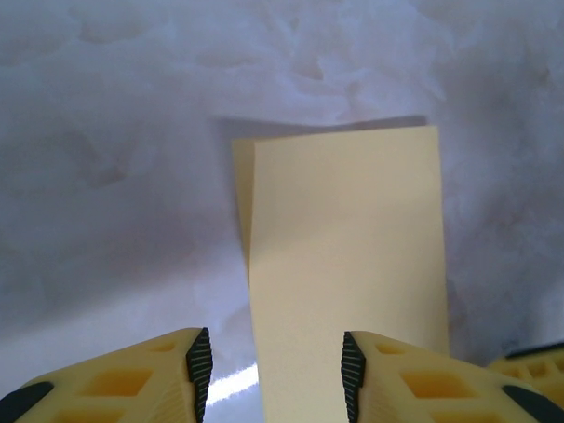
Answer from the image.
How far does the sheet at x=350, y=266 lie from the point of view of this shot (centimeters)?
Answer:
16.0 centimeters
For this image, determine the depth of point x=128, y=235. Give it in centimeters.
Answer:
12.2 centimeters
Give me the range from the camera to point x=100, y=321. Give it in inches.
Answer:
4.7 inches
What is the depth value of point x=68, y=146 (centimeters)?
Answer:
11.3 centimeters
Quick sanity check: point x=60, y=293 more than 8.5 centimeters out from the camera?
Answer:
yes
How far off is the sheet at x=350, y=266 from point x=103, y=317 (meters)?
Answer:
0.099 meters
